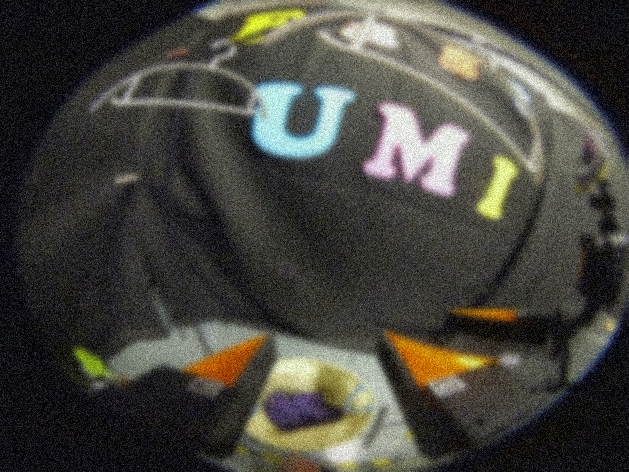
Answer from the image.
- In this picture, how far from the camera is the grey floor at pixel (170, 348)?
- 35.2in or so.
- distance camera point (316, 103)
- About 20.0in.
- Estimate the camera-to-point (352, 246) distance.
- Somewhere near 27.9in.
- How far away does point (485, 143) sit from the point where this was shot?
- It's about 18.7in away.
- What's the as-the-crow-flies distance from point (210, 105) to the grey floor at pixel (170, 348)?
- Approximately 55.9in.
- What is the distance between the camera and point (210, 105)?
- Maybe 10.3in.
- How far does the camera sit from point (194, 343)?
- 37.4in.
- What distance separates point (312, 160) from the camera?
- That's 22.9in.
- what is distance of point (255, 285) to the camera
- Roughly 32.3in.
